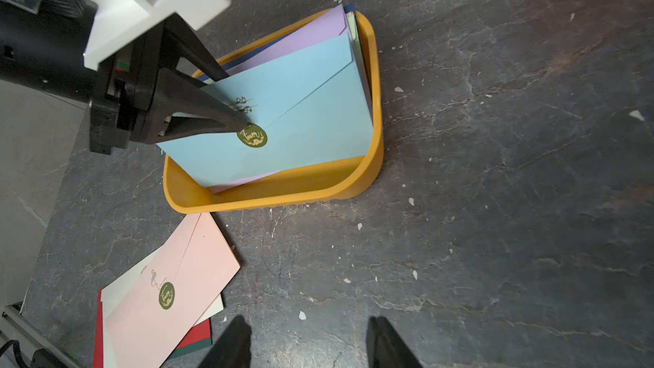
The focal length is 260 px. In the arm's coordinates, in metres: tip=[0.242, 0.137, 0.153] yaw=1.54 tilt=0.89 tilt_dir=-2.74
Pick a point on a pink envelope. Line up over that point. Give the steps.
Pink envelope: at (172, 292)
Where the gripper would land: (390, 296)
Offset right in the picture ≈ -0.271 m
Offset up in the picture ≈ -0.008 m
Picture right, in the arm's axes = (cos(yaw), sin(yaw)) = (cos(1.54), sin(1.54)) = (0.031, 1.000)
Picture up, in the arm's axes = (-sin(yaw), cos(yaw)) = (-1.000, 0.031)
Move = offset right · picture right + offset up · picture up = -0.271 · (0.031, 1.000) + (-0.008) · (-1.000, 0.031) = (0.000, -0.271) m
Goal = tip + move = (0.242, 0.137) + (0.000, -0.271) = (0.242, -0.134) m
Length of the move = √(0.000² + (-0.271)²) = 0.271 m
Lined up already (within 0.02 m)? 0.271 ≥ 0.02, so no
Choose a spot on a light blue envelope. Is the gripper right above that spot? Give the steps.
Light blue envelope: at (297, 116)
Where the gripper would land: (390, 296)
Offset right in the picture ≈ -0.050 m
Offset up in the picture ≈ 0.132 m
Picture right, in the arm's axes = (cos(yaw), sin(yaw)) = (cos(1.54), sin(1.54)) = (0.031, 1.000)
Picture up, in the arm's axes = (-sin(yaw), cos(yaw)) = (-1.000, 0.031)
Move = offset right · picture right + offset up · picture up = -0.050 · (0.031, 1.000) + 0.132 · (-1.000, 0.031) = (-0.134, -0.046) m
Goal = tip + move = (0.242, 0.137) + (-0.134, -0.046) = (0.108, 0.091) m
Length of the move = √((-0.134)² + (-0.046)²) = 0.142 m
Lined up (within 0.02 m)? 0.142 ≥ 0.02, so no
